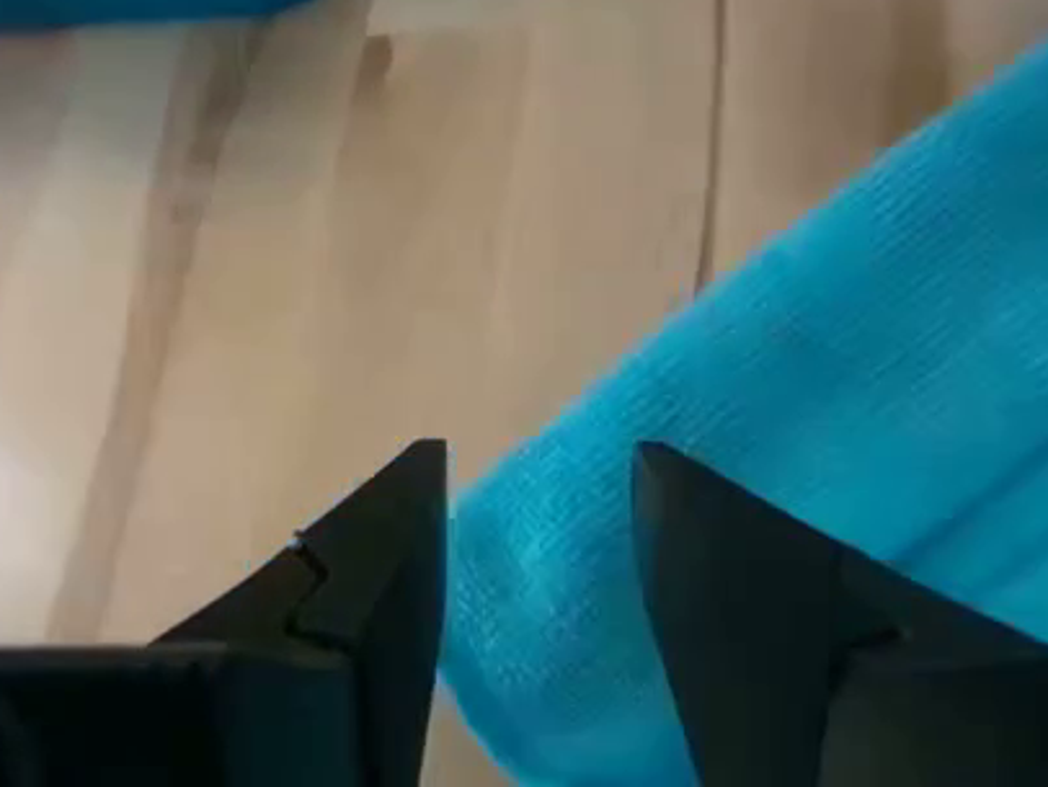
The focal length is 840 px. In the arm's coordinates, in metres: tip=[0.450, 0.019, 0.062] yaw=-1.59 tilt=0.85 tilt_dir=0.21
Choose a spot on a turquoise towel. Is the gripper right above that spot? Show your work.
Turquoise towel: at (977, 372)
Going straight down, the gripper lands at: (558, 505)
Offset right in the image ≈ 0.064 m
Offset up in the image ≈ 0.019 m
Image right, in the arm's axes = (cos(yaw), sin(yaw)) = (cos(-1.59), sin(-1.59)) = (-0.019, -1.000)
Image up, in the arm's axes = (-sin(yaw), cos(yaw)) = (1.000, -0.019)
Move = offset right * image right + offset up * image up = 0.064 * (-0.019, -1.000) + 0.019 * (1.000, -0.019) = (0.018, -0.064) m
New position = tip + move = (0.450, 0.019) + (0.018, -0.064) = (0.468, -0.045) m
Distance to move = sqrt(0.018^2 + (-0.064)^2) = 0.066 m
Lined up (within 0.02 m)? 0.066 >= 0.02, so no
